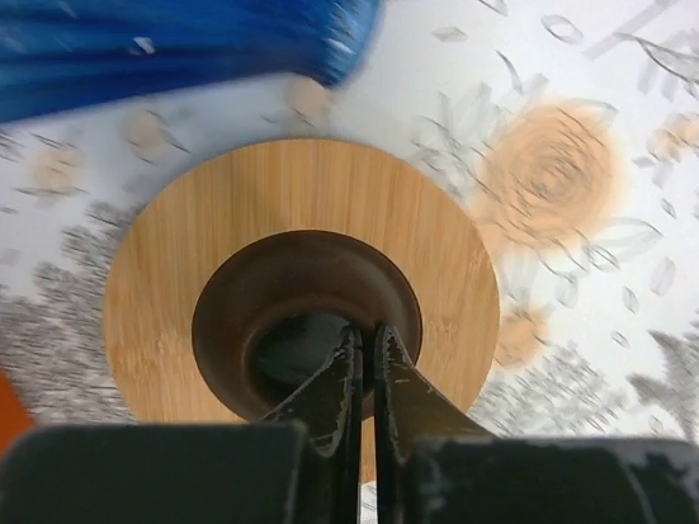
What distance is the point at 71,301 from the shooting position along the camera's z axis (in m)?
0.16

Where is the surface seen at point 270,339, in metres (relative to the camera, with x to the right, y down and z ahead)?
(-0.022, 0.022, 0.140)

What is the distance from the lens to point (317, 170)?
13.7 centimetres

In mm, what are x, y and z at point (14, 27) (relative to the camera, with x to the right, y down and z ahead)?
(-85, -60, 131)

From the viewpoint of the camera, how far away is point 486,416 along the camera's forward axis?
0.595ft

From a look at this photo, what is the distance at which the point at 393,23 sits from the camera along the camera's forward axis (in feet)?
0.45

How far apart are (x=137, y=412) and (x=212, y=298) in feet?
0.15

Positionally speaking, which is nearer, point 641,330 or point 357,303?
point 357,303

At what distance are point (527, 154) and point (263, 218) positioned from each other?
82 millimetres

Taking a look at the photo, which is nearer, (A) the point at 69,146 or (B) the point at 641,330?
(A) the point at 69,146

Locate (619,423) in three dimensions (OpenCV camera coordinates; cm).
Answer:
(10.5, 6.3, 18.6)

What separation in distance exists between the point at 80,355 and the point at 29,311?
20 mm

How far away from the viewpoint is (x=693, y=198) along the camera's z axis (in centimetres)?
15.7

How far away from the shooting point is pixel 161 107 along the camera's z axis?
141mm

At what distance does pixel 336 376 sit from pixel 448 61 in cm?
9.4

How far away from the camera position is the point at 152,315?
14.6 cm

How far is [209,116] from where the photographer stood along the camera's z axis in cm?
14.3

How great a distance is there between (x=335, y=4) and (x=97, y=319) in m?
0.12

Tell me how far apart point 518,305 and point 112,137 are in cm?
13.6

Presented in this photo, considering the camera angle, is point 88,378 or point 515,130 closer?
point 515,130

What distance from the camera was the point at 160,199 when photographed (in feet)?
0.45
